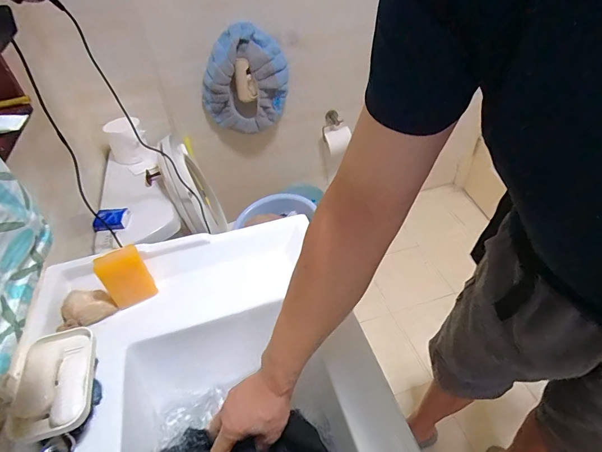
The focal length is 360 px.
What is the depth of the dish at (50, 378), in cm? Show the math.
Edges: (50, 334), (50, 438)
True span ≈ 13.1 cm
Apparent span = 438 − 334 = 104 px
Depth = focal length × true span / apparent span = 360 × 13.1 / 104 = 45.3 cm
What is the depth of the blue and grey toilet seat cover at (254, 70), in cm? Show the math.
Edges: (245, 21), (245, 133)
True span ≈ 40.7 cm
Apparent span = 133 − 21 = 112 px
Depth = focal length × true span / apparent span = 360 × 40.7 / 112 = 130.8 cm
